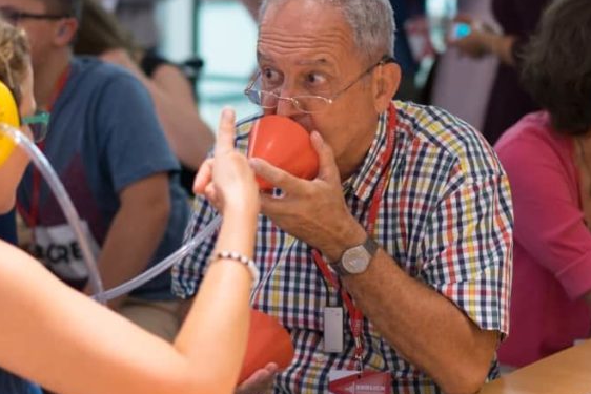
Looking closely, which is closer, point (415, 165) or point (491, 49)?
point (415, 165)

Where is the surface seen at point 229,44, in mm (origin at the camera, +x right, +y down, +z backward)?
(-385, -893, -8332)

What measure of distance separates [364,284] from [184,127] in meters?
1.79

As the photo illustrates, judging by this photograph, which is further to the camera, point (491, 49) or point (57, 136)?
point (491, 49)

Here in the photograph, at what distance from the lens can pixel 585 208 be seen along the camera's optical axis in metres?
2.75

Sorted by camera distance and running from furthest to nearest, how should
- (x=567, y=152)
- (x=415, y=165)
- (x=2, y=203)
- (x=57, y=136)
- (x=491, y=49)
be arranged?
(x=491, y=49), (x=57, y=136), (x=567, y=152), (x=415, y=165), (x=2, y=203)

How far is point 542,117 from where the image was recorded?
2752mm

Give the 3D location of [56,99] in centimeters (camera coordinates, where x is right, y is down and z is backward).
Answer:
(-54, -22, -321)

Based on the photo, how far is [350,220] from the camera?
2049 millimetres

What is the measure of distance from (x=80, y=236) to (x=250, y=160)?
260 millimetres

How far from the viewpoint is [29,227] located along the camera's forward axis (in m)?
3.20

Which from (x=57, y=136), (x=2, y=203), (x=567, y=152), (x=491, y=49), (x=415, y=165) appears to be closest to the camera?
(x=2, y=203)

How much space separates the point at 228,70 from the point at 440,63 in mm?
4113

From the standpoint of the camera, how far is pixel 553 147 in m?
2.68

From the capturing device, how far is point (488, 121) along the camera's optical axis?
13.2ft

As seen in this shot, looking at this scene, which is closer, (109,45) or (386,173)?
(386,173)

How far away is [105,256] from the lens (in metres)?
3.17

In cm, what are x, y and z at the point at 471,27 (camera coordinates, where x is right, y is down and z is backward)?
(49, -47, -396)

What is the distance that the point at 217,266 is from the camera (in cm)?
163

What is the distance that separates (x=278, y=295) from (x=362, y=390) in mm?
207

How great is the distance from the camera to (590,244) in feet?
8.51

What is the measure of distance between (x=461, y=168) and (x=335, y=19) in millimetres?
300

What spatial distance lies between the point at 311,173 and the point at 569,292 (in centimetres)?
76
